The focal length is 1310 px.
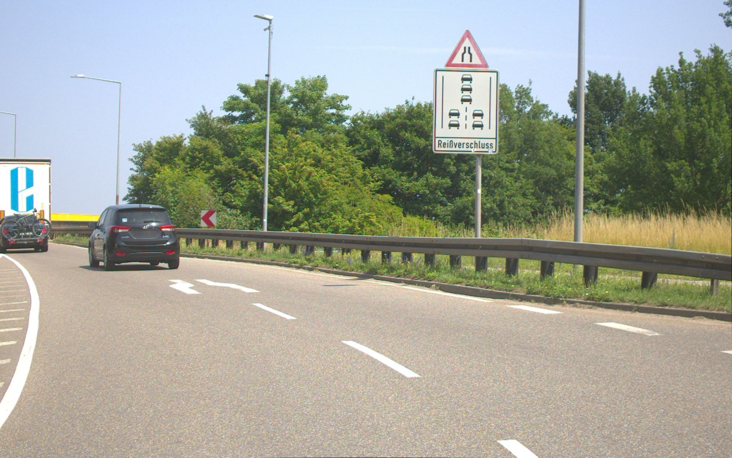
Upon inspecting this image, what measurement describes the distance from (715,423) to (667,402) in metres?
0.88

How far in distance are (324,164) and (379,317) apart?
43.5m

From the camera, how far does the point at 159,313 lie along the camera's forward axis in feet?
58.5

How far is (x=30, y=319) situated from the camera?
17.0 metres

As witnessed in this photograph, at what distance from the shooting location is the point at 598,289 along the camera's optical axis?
17603 mm

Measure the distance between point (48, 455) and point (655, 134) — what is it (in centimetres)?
6653

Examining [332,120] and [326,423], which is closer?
[326,423]

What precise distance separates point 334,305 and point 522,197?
49.2 m

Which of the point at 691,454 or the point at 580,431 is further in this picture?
the point at 580,431

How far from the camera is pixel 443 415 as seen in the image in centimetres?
914

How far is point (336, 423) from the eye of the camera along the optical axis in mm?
8878

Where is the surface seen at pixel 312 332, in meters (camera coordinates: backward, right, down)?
(-14.77, -0.58, 1.21)

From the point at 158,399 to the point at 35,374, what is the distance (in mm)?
2098

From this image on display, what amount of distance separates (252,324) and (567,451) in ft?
27.7

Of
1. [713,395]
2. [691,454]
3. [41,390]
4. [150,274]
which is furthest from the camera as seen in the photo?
[150,274]

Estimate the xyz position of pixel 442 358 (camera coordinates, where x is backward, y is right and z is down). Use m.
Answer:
(-12.20, 0.73, 1.25)

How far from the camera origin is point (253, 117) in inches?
2881

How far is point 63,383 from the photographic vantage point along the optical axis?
11.0 m

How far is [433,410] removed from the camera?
9301mm

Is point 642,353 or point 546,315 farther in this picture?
point 546,315

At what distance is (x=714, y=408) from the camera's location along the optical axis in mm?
9323

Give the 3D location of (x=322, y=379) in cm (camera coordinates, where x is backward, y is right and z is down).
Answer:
(-1109, -35, 130)

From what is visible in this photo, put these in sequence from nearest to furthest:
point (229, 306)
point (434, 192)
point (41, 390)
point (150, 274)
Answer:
point (41, 390)
point (229, 306)
point (150, 274)
point (434, 192)
